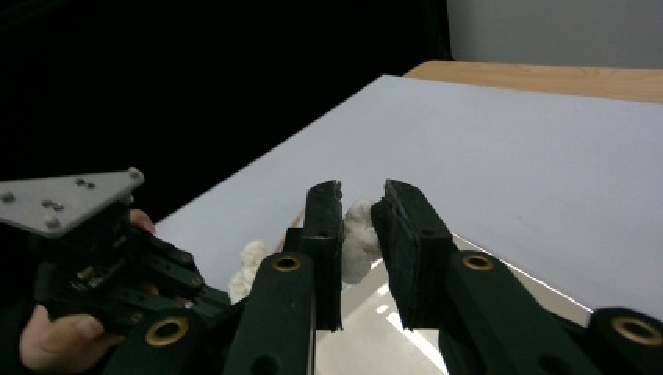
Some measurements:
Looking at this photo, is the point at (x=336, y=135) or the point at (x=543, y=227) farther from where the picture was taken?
The point at (x=336, y=135).
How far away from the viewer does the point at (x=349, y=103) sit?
Roughly 58.1 cm.
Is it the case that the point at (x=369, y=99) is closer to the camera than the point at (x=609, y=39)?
Yep.
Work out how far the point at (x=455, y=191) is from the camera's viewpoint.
Roughly 31.4 cm.
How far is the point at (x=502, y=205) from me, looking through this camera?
Roughly 28.0 cm.
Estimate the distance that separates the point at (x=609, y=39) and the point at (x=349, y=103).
Roughly 79.3 cm.
